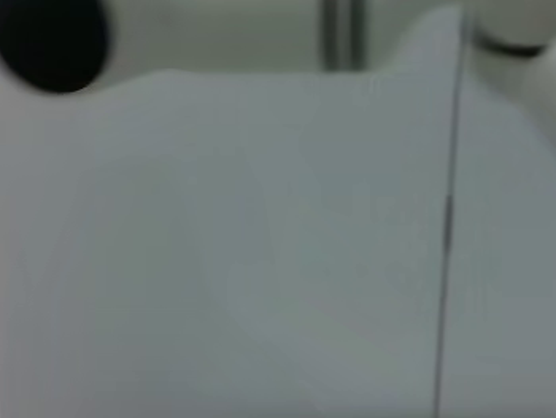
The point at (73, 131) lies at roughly 0.779 m from the camera.
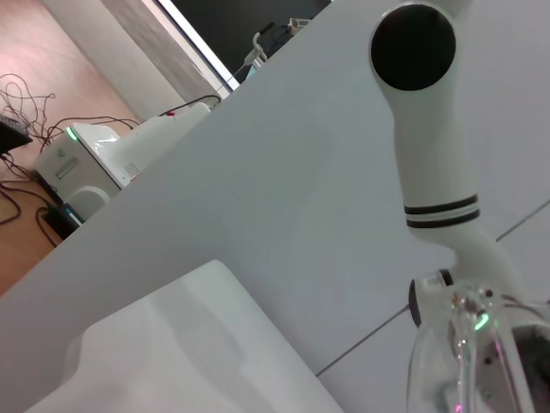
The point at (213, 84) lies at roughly 5.215 m from the camera.
